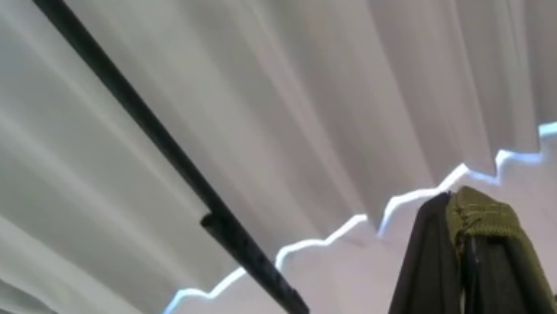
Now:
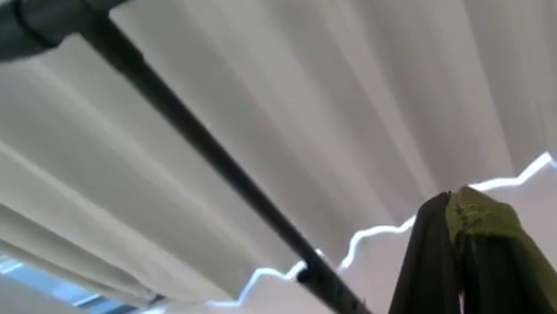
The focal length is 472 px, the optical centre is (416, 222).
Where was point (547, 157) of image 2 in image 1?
[464, 167]
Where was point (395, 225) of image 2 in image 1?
[321, 238]
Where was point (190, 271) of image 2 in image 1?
[104, 290]
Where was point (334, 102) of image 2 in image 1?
[252, 106]
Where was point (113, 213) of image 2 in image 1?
[17, 224]
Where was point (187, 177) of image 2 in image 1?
[101, 184]
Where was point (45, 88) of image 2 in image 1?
out of view
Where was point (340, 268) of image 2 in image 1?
hidden
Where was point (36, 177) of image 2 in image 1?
out of view
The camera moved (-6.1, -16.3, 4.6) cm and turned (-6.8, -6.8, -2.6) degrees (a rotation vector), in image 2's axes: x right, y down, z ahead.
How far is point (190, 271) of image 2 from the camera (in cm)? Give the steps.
Same point in image 1: (104, 290)
Lens distortion: small
Corrected for the turn = (104, 290) rotated by (6.8, 6.8, 2.6) degrees = (180, 219)
Disparity in y = 219 − 271 = -52 px
Pixels from centre = 219 − 222 = -3 px
Depth = (focal length × move down − pixels from centre × move ahead) ÷ disparity = (472 × (-16.3) − (-3) × 4.6) ÷ (-52) = (-7693.6 − (-13.8)) ÷ (-52) = -7679.8 ÷ (-52) = 147.7 cm
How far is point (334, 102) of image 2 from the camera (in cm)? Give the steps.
Same point in image 1: (252, 106)
Lens distortion: small
Corrected for the turn = (252, 106) rotated by (6.8, 6.8, 2.6) degrees = (314, 43)
Disparity in y = 43 − 102 = -59 px
Pixels from centre = 43 − 222 = -179 px
Depth = (focal length × move down − pixels from centre × move ahead) ÷ disparity = (472 × (-16.3) − (-179) × 4.6) ÷ (-59) = (-7693.6 − (-823.4)) ÷ (-59) = -6870.2 ÷ (-59) = 116.4 cm
